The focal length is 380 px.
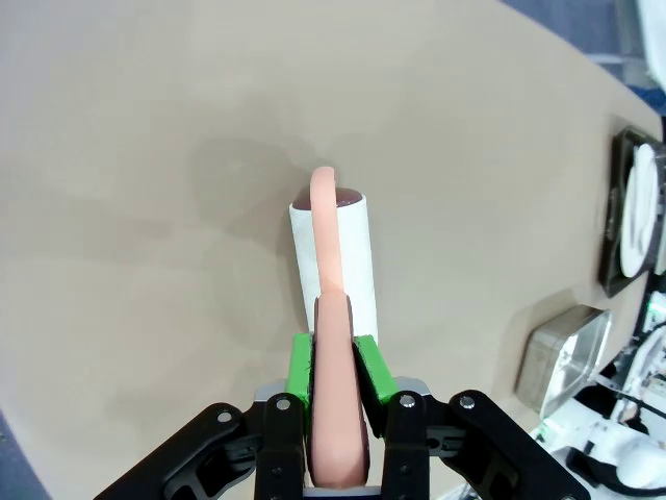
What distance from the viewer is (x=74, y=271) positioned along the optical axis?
176 mm

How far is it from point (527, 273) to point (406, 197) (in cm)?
20.8

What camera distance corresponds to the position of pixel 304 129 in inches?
8.77

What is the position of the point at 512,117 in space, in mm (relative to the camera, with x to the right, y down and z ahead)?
(173, -133, 316)

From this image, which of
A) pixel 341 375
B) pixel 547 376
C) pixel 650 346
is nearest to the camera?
pixel 341 375

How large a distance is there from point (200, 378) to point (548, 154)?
15.85 inches

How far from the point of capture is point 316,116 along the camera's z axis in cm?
22.4

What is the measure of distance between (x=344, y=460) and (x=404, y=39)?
0.862 ft

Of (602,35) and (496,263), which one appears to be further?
(602,35)

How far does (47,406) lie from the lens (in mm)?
180

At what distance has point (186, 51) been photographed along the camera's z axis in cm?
17.6

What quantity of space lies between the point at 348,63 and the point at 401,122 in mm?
58

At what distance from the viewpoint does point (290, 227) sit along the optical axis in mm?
235

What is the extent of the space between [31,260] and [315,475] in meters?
0.183

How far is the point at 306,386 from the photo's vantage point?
0.117 m

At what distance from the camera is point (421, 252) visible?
29.5 centimetres

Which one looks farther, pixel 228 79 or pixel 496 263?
pixel 496 263

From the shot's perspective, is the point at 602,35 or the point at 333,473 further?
the point at 602,35

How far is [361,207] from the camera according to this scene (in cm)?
19.5

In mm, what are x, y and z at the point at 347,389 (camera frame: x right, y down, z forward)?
(5, 44, 121)

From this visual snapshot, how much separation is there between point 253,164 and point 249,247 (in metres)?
0.050

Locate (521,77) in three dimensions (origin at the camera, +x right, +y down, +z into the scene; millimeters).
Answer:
(189, -177, 313)

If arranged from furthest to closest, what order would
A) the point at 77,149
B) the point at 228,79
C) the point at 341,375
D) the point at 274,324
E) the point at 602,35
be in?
the point at 602,35 → the point at 274,324 → the point at 228,79 → the point at 77,149 → the point at 341,375
